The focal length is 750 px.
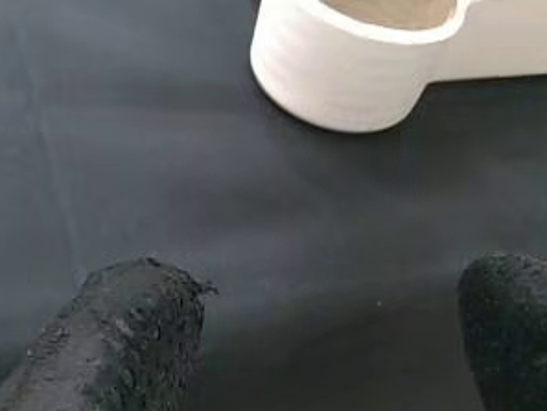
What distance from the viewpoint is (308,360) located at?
195 millimetres

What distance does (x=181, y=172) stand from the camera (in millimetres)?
203

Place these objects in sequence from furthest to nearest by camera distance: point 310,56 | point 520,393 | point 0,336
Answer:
point 310,56 > point 0,336 > point 520,393

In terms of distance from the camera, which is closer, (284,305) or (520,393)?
(520,393)

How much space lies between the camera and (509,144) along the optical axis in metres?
0.248

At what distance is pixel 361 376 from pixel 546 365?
0.443 feet

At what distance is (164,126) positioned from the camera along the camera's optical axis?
0.212 metres

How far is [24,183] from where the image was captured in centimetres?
18.7

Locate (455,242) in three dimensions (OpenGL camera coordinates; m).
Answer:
(0.052, -0.011, -0.213)

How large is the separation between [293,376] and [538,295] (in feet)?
0.396

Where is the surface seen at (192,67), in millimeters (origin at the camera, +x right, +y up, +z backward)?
(-25, 42, -231)

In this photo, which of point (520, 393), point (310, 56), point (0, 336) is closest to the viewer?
point (520, 393)

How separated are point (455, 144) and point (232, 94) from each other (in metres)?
0.073

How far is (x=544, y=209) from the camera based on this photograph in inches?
9.14

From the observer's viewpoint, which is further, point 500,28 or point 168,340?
point 500,28

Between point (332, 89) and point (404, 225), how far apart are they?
0.044 metres

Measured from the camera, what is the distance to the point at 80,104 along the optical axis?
0.686 ft

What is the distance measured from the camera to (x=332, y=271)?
0.642 feet

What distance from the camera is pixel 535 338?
0.265ft

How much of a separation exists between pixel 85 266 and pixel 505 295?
0.113m

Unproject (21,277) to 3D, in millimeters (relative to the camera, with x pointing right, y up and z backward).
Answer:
(-58, -17, -171)

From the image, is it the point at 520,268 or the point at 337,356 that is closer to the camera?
the point at 520,268

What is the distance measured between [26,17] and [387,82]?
11.0 centimetres
